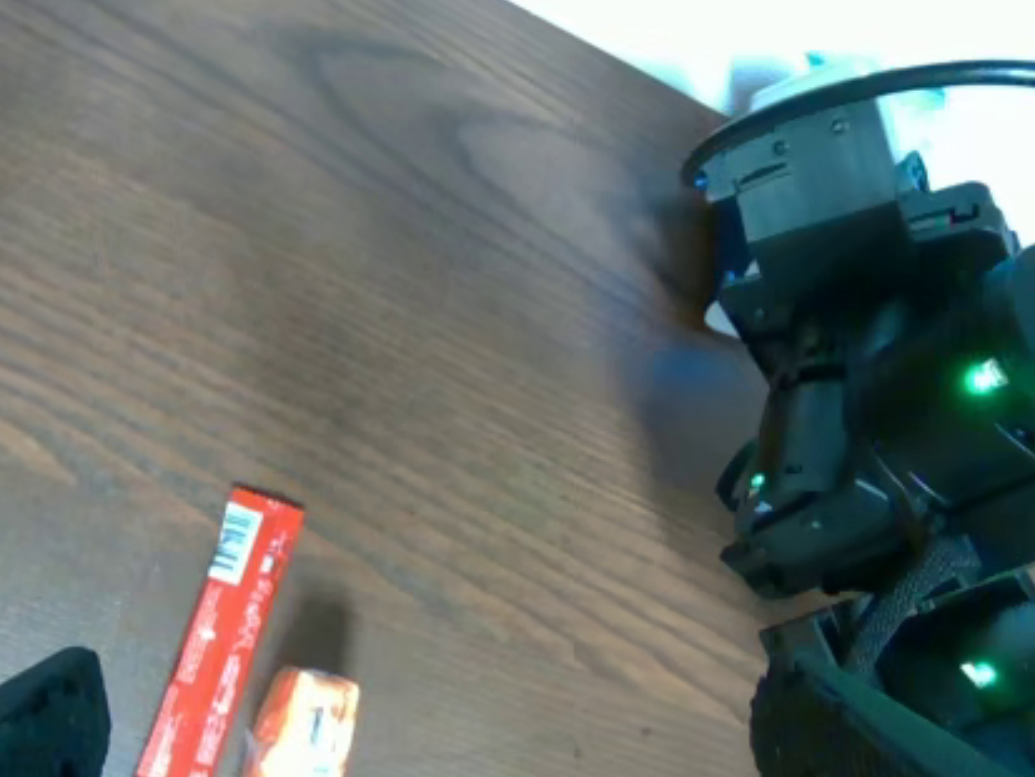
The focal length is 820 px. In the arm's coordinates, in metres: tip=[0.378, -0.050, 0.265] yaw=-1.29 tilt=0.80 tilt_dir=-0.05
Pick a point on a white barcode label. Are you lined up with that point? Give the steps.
White barcode label: at (239, 537)
Spot straight below the gripper: (212, 654)
Offset right in the picture ≈ 0.008 m
Offset up in the picture ≈ 0.048 m
Picture right, in the arm's axes = (cos(yaw), sin(yaw)) = (cos(-1.29), sin(-1.29)) = (0.277, -0.961)
Picture up, in the arm's axes = (-sin(yaw), cos(yaw)) = (0.961, 0.277)
Move = offset right × picture right + offset up × picture up = 0.008 × (0.277, -0.961) + 0.048 × (0.961, 0.277) = (0.048, 0.006) m
Target = tip + move = (0.378, -0.050) + (0.048, 0.006) = (0.426, -0.044) m
Length of the move = √(0.048² + 0.006²) = 0.048 m
Lined up (within 0.02 m)? 0.048 ≥ 0.02, so no
